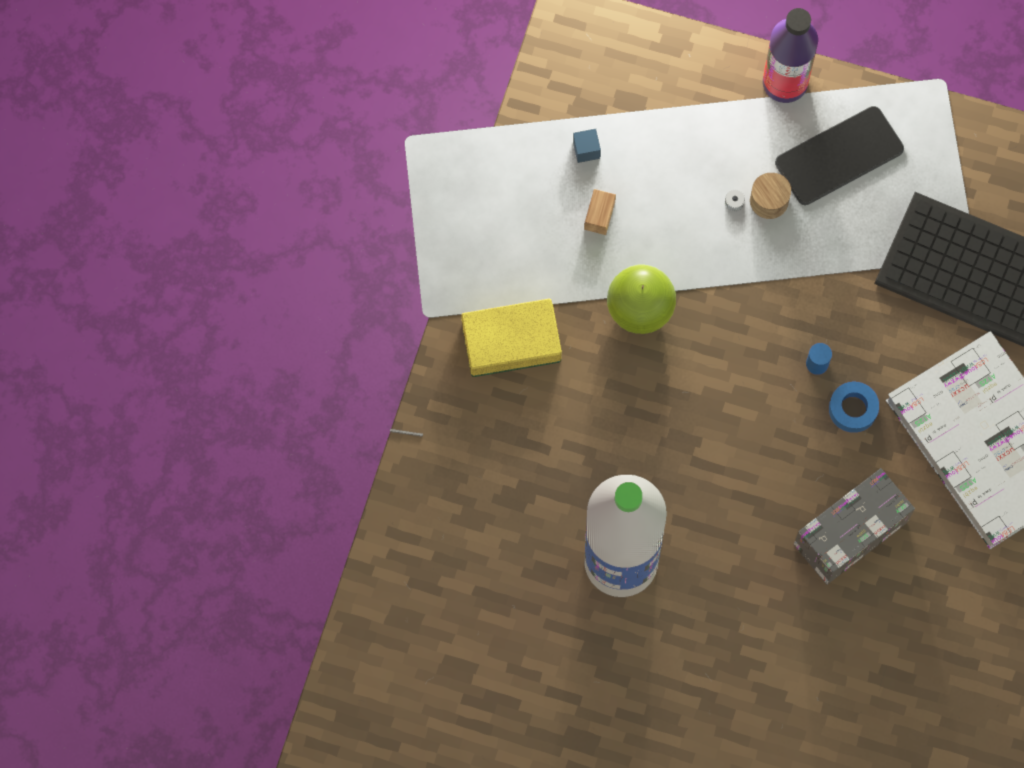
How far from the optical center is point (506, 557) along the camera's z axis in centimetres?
305.6

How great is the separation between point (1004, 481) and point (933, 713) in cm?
29.1

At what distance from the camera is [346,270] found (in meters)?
4.03

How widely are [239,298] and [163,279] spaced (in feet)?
0.41

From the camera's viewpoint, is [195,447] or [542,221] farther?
[195,447]

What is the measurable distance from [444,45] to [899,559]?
1.44 metres

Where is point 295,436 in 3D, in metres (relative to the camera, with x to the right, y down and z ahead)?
(-0.334, 0.081, 3.946)

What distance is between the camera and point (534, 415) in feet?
10.20

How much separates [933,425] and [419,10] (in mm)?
1429

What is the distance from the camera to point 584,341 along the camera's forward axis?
313.5 centimetres

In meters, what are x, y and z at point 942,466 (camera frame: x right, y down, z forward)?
(0.515, 0.099, 3.054)

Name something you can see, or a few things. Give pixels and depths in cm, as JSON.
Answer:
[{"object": "cylinder", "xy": [818, 358], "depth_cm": 308.1}, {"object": "block", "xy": [599, 212], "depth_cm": 315.4}]

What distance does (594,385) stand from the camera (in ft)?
10.23

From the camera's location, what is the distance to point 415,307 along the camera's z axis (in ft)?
13.14

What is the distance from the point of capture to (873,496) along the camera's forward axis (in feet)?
9.85

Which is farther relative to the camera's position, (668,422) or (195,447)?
(195,447)

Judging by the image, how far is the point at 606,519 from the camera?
2797mm
